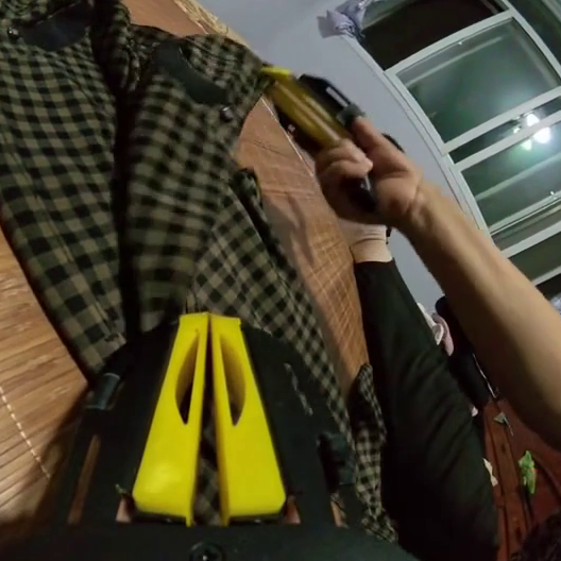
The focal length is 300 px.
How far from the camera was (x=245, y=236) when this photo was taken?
0.250 m

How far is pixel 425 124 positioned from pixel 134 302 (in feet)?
7.938

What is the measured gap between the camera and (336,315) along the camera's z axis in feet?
1.492

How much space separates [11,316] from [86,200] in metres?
0.077

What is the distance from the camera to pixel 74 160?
5.57 inches

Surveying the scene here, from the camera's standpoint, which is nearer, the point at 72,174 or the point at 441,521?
the point at 72,174

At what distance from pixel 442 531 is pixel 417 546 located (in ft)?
0.149

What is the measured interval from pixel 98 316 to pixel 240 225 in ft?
0.511

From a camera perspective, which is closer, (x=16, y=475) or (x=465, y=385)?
(x=16, y=475)

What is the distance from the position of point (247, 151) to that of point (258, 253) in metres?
0.251

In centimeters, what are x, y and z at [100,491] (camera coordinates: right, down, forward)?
(-3.9, 4.7, 4.8)

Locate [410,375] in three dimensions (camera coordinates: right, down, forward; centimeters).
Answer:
(24.6, 16.3, 51.9)

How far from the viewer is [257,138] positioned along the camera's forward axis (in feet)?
1.688

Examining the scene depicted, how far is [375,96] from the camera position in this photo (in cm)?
199.2

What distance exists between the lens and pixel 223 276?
209mm

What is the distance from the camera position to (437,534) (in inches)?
12.50

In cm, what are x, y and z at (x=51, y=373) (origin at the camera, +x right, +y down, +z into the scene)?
(-9.2, 3.6, 9.4)

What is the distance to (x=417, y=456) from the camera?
1.386 feet

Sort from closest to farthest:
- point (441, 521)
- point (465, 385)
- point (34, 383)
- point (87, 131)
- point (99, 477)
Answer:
point (99, 477) < point (34, 383) < point (87, 131) < point (441, 521) < point (465, 385)

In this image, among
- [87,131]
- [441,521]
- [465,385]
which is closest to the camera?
[87,131]

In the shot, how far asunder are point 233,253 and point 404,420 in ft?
1.420

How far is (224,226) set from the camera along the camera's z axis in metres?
0.236
